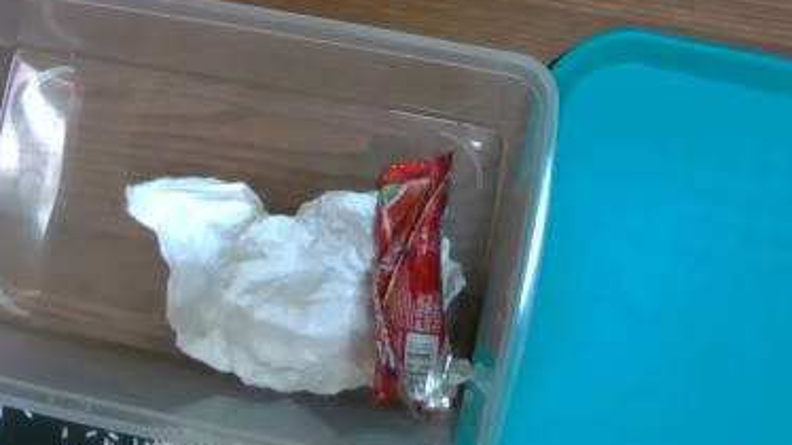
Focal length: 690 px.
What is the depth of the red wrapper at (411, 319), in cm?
35.8
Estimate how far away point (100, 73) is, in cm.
39.8
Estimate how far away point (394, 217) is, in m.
0.35
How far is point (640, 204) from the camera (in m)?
0.37
